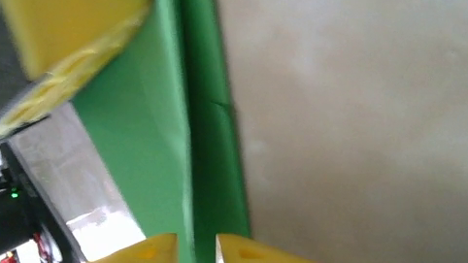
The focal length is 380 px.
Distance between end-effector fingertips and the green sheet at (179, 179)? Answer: 3.9cm
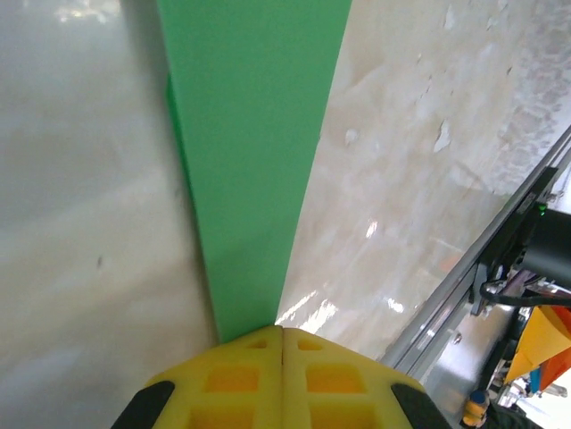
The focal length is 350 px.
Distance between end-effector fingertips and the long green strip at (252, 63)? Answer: 7.0cm
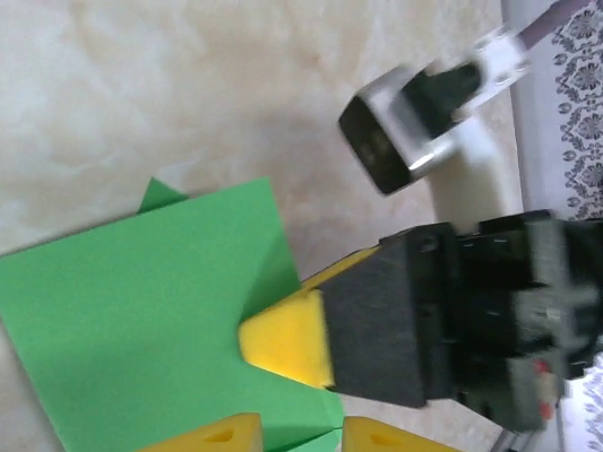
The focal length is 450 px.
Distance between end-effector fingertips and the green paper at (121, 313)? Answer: 8.6cm
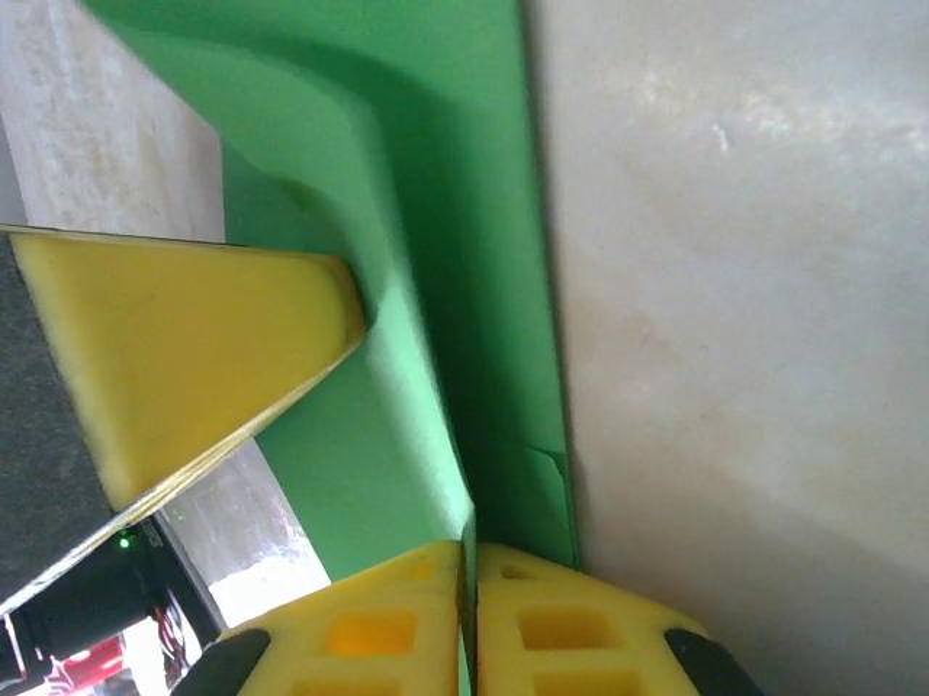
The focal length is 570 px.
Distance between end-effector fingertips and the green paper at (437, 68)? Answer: 7.5cm
